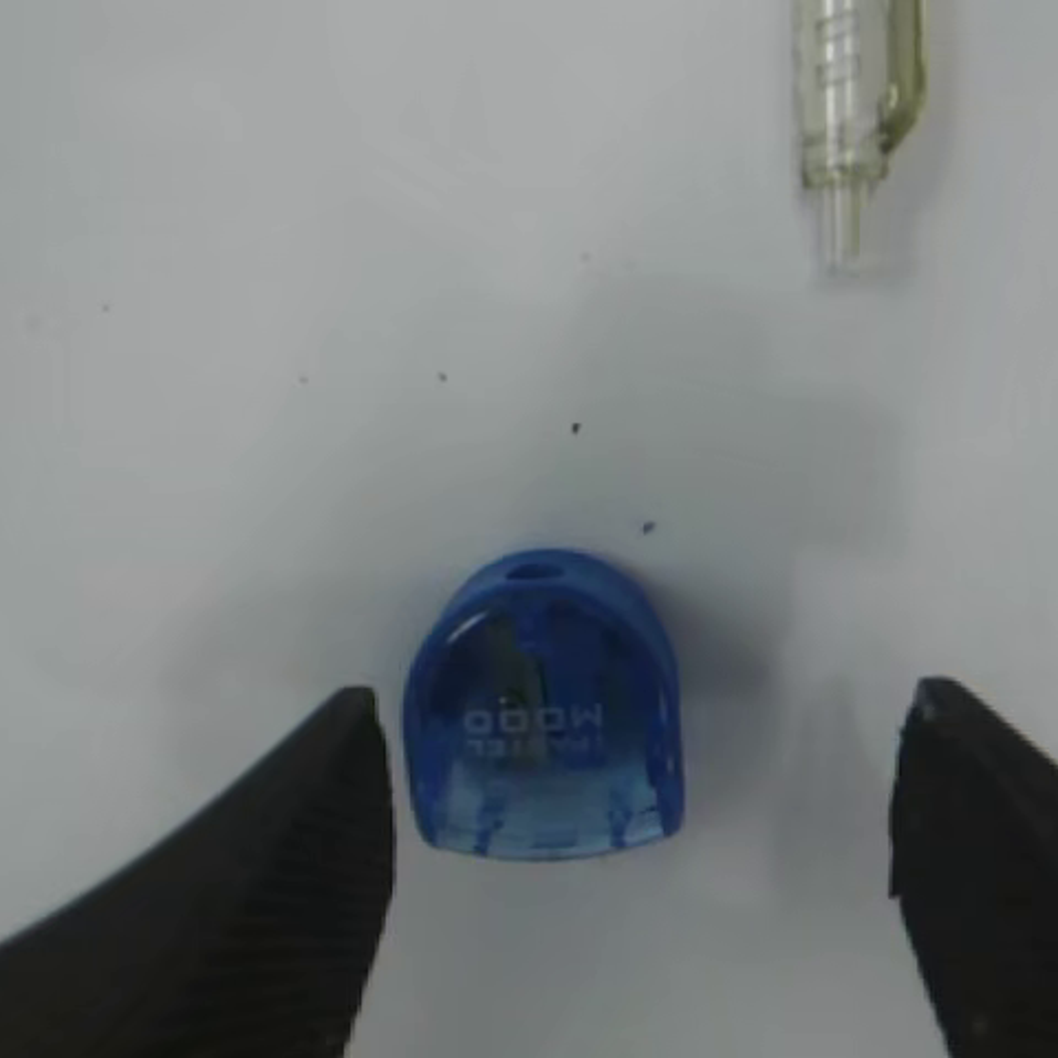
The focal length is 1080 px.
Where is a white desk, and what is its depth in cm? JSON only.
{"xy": [206, 331], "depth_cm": 14.9}
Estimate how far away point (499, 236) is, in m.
0.146
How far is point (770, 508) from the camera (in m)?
0.152
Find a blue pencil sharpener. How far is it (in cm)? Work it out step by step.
Location: (549, 715)
Opposite edges: (534, 552), (547, 860)
Apparent size = sqrt((547 - 534)**2 + (860 - 552)**2) = 308 px
Actual size ~ 4.1 cm
Distance = focal length * actual size / apparent size = 1080 * 4.1 / 308 = 14.4 cm
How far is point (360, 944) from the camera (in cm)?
10.7
